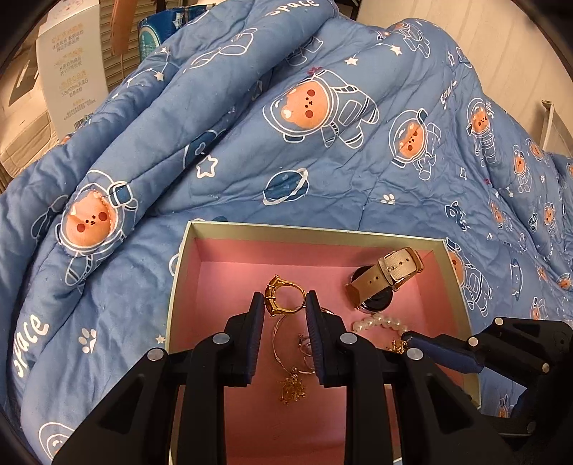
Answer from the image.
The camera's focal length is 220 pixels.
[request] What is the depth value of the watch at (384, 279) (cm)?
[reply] 12.3 cm.
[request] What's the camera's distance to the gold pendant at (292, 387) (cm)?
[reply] 11.5 cm.
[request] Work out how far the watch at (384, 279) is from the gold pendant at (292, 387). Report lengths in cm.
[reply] 8.8 cm.
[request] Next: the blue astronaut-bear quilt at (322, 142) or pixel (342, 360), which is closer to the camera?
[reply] Pixel (342, 360).
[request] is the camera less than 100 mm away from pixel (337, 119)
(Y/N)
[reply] N.
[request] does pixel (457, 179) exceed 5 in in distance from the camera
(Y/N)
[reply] Y.
